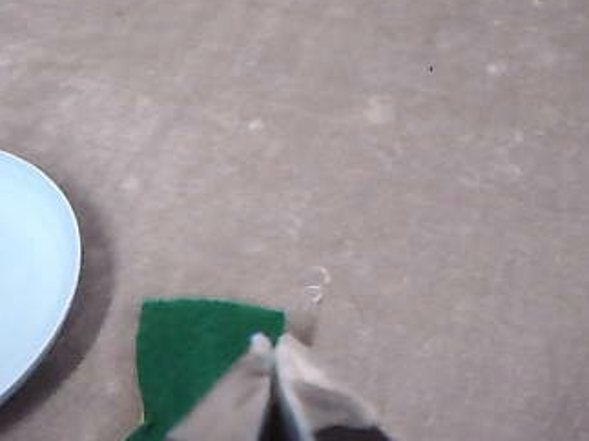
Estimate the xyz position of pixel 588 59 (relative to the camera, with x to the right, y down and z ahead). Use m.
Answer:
(0.188, -0.104, 0.532)

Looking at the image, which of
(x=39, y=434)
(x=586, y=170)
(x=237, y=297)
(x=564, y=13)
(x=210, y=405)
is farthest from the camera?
(x=564, y=13)

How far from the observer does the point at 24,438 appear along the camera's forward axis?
1.212 ft

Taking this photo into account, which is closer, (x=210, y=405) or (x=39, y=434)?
(x=210, y=405)

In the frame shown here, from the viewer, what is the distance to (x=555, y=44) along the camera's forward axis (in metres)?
0.543

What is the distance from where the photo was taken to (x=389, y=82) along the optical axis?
1.715ft

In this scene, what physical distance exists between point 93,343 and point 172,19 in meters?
0.267

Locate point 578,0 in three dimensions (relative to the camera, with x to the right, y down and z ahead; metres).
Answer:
(0.197, -0.152, 0.573)

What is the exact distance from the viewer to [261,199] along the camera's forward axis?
460mm

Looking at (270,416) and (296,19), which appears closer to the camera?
(270,416)

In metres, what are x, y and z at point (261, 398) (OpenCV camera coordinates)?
(-0.004, 0.024, 0.109)

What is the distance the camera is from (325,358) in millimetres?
392

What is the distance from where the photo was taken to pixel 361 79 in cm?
52.6

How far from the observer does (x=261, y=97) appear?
1.696 ft

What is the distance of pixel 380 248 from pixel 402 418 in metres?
0.097

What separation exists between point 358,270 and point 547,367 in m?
0.102

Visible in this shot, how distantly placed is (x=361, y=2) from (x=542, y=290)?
26.4cm

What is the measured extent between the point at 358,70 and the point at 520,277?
7.25 inches

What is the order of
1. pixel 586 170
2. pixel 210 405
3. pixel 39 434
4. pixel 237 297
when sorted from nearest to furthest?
pixel 210 405
pixel 39 434
pixel 237 297
pixel 586 170

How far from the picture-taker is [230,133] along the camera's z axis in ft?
1.627

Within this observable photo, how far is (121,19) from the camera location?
0.576 meters

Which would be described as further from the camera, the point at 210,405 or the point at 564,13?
the point at 564,13

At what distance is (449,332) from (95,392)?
17.0 centimetres
